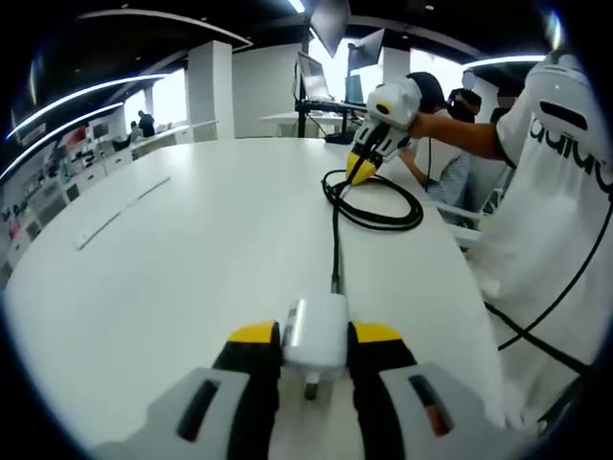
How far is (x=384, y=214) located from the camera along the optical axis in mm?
266

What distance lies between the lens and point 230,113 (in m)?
3.881

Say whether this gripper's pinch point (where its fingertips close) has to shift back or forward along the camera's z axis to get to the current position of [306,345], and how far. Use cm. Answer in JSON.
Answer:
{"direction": "back", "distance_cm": 4.0}

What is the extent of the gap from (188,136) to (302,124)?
255.7 cm

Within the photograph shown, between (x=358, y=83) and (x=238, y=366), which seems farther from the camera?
(x=358, y=83)

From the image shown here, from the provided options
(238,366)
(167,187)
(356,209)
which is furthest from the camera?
(167,187)

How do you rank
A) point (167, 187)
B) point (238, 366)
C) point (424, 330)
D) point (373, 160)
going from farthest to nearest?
point (167, 187) > point (373, 160) > point (424, 330) > point (238, 366)

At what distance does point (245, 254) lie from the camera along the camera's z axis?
0.197m

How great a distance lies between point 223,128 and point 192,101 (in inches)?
43.52

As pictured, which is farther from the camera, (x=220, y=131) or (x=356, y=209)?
(x=220, y=131)

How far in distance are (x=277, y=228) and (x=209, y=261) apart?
0.286ft

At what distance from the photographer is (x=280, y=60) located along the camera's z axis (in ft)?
11.760

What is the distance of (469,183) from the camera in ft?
2.324

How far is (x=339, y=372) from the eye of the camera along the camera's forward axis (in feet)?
0.254

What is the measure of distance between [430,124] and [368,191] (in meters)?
0.190

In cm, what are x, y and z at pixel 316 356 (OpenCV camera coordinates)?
(0.3, 5.8, 7.9)

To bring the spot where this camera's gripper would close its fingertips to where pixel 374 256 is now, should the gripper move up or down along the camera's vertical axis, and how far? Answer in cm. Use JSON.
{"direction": "up", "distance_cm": 2.3}

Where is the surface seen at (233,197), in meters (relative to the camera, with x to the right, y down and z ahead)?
(-0.121, -0.049, 0.300)

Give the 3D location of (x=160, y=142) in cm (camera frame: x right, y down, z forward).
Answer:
(-216.8, -125.5, 212.0)

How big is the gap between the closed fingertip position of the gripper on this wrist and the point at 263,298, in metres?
0.047

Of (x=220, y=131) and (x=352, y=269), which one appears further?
(x=220, y=131)

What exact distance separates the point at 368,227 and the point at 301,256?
0.092 meters

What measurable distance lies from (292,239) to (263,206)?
0.084m

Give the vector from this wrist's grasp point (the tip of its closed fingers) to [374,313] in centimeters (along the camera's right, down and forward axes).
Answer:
(5.3, 1.6, 1.9)

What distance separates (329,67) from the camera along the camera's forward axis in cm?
331.6

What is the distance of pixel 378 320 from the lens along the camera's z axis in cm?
13.7

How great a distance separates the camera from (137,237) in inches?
8.30
